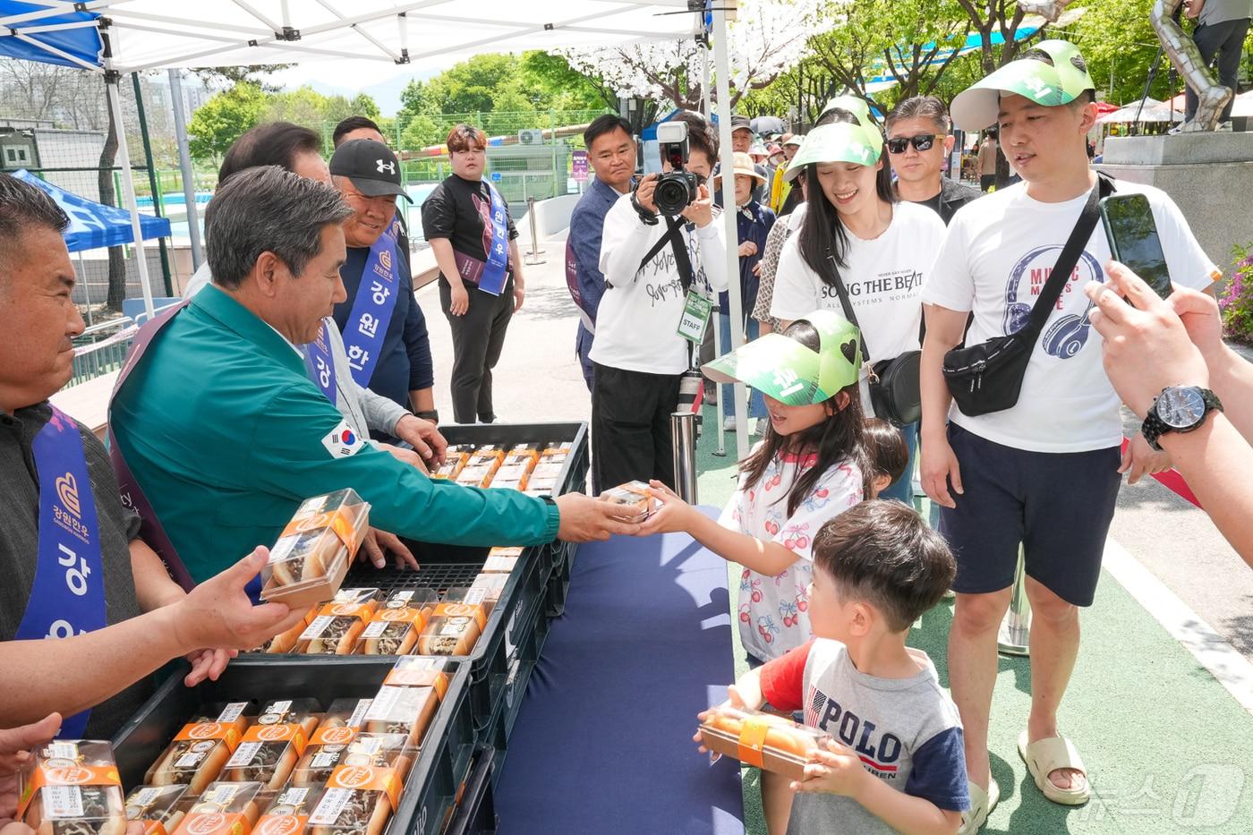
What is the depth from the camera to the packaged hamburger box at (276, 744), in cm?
157.2
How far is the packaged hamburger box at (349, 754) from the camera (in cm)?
150.2
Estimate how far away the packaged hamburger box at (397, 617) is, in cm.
193.6
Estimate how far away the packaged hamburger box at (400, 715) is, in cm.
155.3
